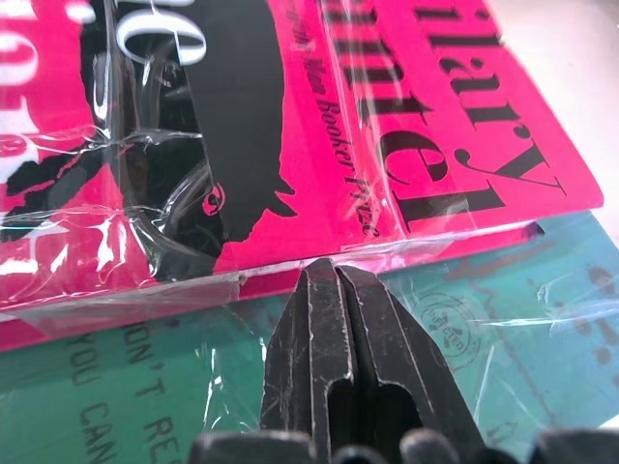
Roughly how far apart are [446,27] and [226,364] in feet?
0.536

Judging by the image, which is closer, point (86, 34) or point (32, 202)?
point (32, 202)

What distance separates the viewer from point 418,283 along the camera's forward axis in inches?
5.36

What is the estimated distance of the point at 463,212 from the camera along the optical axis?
12.9 centimetres

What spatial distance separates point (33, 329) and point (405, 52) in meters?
0.157

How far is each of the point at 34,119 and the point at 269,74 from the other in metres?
0.072

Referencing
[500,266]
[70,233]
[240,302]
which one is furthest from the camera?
[500,266]

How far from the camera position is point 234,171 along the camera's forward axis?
4.41 inches

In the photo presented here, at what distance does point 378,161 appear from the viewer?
0.419ft

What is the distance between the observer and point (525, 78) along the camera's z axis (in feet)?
0.544

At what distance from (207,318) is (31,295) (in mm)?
45

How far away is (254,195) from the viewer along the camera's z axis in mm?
110

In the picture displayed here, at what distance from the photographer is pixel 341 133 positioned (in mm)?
128

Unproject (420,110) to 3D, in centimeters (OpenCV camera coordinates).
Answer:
(4.3, -4.5, 14.3)

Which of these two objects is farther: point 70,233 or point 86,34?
point 86,34

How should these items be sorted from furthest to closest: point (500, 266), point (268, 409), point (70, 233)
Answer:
point (500, 266)
point (70, 233)
point (268, 409)

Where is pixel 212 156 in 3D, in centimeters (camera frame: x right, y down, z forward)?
(-2.7, -2.2, 11.3)

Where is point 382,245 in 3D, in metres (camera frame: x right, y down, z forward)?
(0.023, 0.004, 0.115)

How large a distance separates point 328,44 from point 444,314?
0.353ft

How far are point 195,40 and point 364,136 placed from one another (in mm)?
66

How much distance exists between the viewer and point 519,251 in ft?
0.493

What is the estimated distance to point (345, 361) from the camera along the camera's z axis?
0.201ft

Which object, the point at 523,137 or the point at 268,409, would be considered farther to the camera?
the point at 523,137
